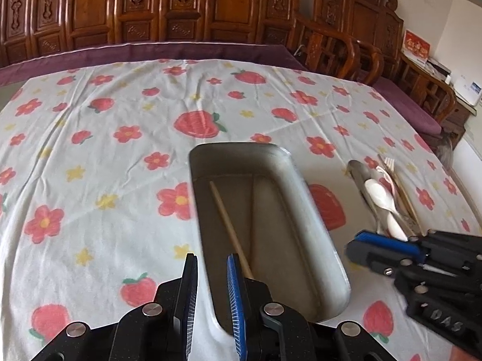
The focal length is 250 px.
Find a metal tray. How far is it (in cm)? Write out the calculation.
Pixel: (291, 253)
Endpoints: (201, 242), (323, 223)
Size in the image = √((323 − 201)² + (242 − 223)²) = 123 px
Real size ≈ 12.6 cm
Depth = focal length × real size / size in the image = 250 × 12.6 / 123 = 25.6 cm
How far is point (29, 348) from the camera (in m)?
0.161
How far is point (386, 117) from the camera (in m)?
0.543
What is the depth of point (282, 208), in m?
0.301
